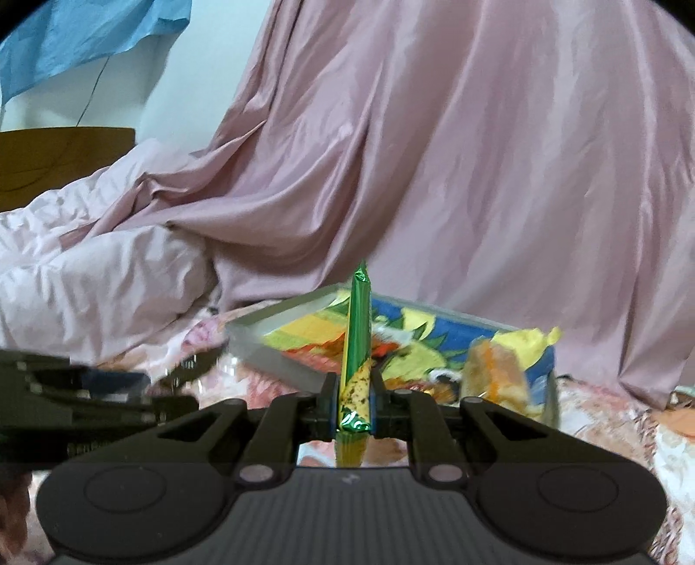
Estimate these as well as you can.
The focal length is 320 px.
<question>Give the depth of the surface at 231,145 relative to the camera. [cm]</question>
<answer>55.9 centimetres</answer>
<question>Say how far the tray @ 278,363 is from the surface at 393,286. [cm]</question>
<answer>35.5 centimetres</answer>
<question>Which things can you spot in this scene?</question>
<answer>Gripper, shiny packet, tray, patterned cloth, pink drape, white bedding</answer>
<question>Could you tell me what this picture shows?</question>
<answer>A black gripper holds up a narrow, shiny green and gold packet in front of a colorful tray on a patterned cloth, with a pinkish drape behind.</answer>
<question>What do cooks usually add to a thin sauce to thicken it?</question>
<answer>Cornstarch or flour</answer>
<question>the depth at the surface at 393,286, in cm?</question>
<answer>61.9 centimetres</answer>
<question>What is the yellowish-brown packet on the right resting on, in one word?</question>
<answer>Tray</answer>
